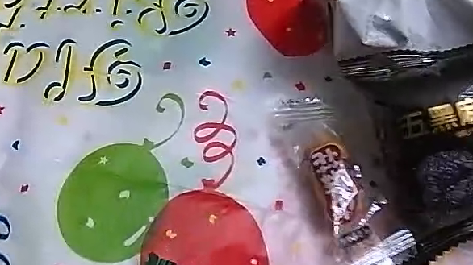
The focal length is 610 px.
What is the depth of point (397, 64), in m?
0.20
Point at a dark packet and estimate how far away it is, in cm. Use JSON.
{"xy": [428, 97], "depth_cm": 19.1}
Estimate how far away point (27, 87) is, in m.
0.20
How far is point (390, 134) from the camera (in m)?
0.20
